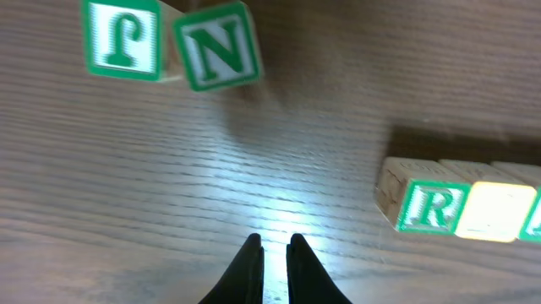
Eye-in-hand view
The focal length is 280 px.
Which one is more distant from the lens: the surface at (216, 111) or the surface at (464, 257)? surface at (464, 257)
Depth of the surface at (188, 97) from the viewer (inches)? Digits only. 5.6
How far is it from the surface at (30, 116) over to the surface at (305, 105) (inches)? Digits only. 5.7
The surface at (188, 97) is how far from the surface at (216, 111) (inches)? Digits only. 0.6
how far apart the surface at (95, 125) and the surface at (297, 45)
Use inches. Digits only. 4.5
how far away is the surface at (95, 125) from the camera in this shot
Use inches. Digits only. 5.7
How far does the surface at (30, 116) lie from the point of view of this shot (inches)? Digits only. 5.7
